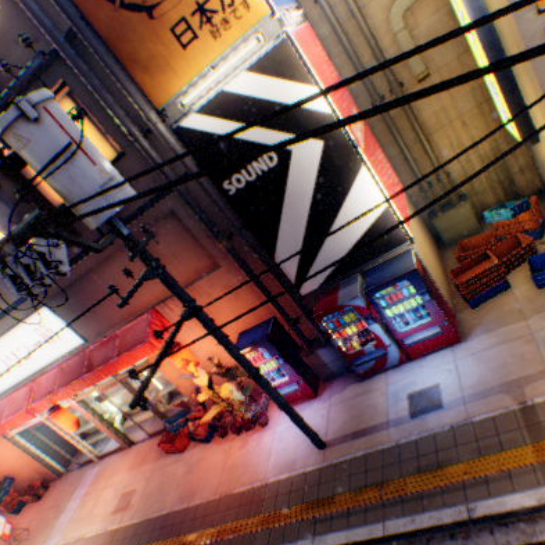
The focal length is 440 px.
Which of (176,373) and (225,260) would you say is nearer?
(225,260)

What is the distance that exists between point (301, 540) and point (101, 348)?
23.3 feet

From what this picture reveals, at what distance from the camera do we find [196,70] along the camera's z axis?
7961 mm

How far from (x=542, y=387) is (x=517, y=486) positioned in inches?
70.7

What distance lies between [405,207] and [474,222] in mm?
2837

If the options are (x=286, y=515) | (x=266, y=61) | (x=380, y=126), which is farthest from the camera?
(x=380, y=126)

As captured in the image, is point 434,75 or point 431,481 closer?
point 431,481

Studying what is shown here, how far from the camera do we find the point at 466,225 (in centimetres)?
1180

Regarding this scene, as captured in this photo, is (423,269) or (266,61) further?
(423,269)

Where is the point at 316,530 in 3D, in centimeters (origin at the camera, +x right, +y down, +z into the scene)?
(81, 461, 752)

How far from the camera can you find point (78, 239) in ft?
20.9

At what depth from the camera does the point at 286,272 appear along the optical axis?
969 centimetres

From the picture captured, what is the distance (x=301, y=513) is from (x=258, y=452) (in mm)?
2418

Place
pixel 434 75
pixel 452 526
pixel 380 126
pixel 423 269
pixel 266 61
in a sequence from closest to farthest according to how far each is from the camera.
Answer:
1. pixel 452 526
2. pixel 266 61
3. pixel 423 269
4. pixel 434 75
5. pixel 380 126

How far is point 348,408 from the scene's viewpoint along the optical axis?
9516 mm

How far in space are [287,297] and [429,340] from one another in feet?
10.4

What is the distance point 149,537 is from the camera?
10296mm

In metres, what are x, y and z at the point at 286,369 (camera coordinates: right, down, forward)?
(0.35, 2.30, 10.21)

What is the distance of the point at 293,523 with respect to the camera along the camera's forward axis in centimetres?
796

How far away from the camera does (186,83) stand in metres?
8.11

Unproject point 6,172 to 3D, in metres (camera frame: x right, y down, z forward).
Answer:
(-3.58, -1.31, 6.30)

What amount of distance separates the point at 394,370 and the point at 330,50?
7567mm

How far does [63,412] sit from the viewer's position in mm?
13114
